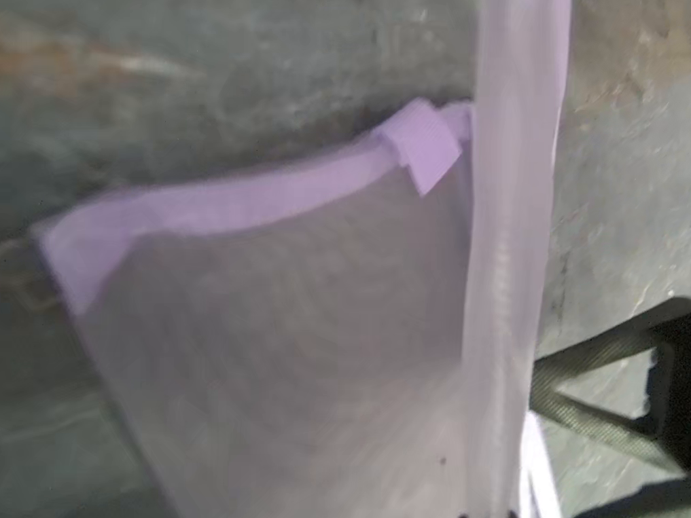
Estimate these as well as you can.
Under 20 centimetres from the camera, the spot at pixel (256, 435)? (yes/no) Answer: Yes.
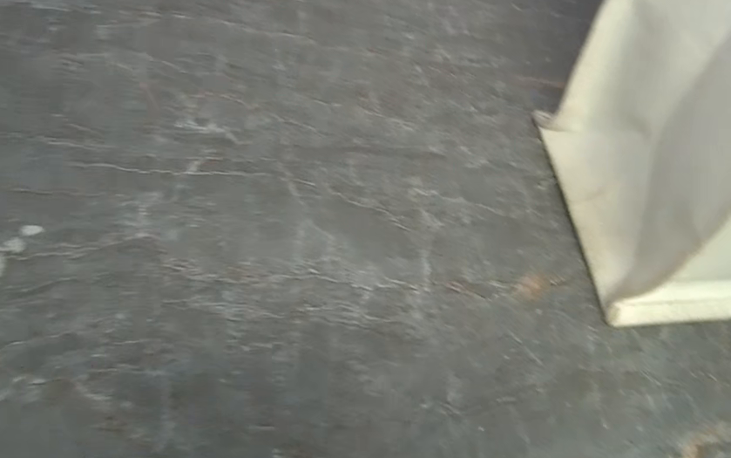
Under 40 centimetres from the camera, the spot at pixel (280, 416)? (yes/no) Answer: Yes.
